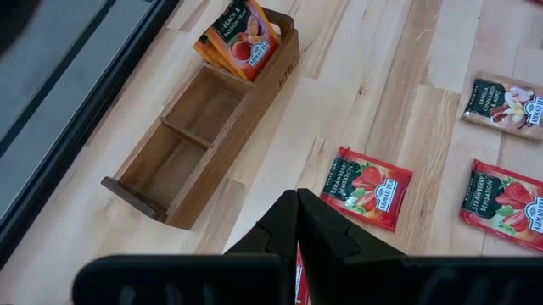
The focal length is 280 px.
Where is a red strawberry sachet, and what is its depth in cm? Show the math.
Pixel: (366, 182)
Endpoints: (328, 175), (402, 202)
Span in the image = sqrt((402 - 328)^2 + (202 - 175)^2) = 79 px
Physical span ≈ 7.4 cm
Depth = focal length * physical span / span in the image = 280 * 7.4 / 79 = 26.2 cm
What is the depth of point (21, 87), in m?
1.67
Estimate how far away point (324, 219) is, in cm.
7.8
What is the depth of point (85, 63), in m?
1.66
